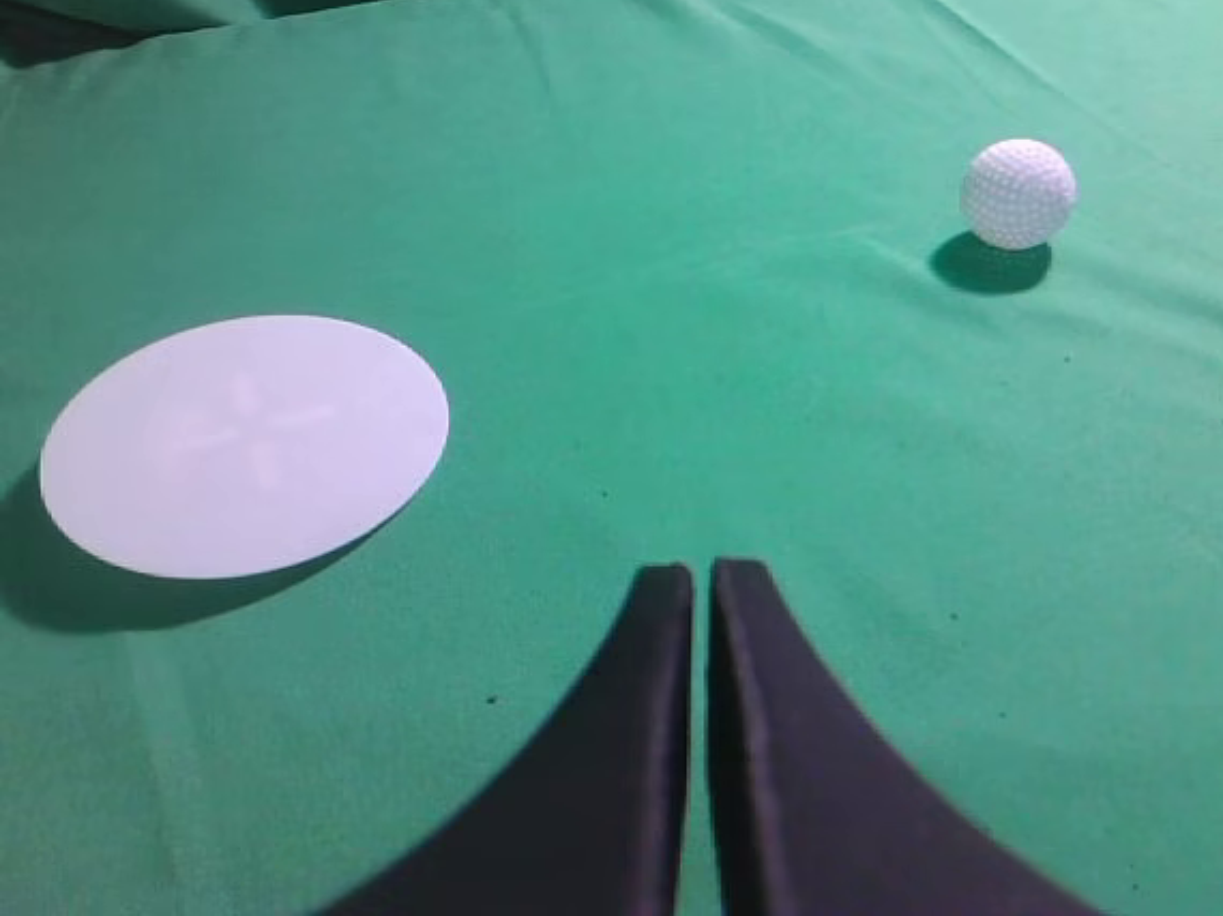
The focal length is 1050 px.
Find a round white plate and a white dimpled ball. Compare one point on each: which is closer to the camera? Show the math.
Round white plate: at (245, 445), depth ≈ 33.1 cm
White dimpled ball: at (1018, 185), depth ≈ 36.7 cm
Comparison: 33.1 < 36.7
Closer to the camera: round white plate
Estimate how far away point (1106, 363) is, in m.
0.343
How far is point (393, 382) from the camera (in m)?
0.353
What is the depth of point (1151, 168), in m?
0.436
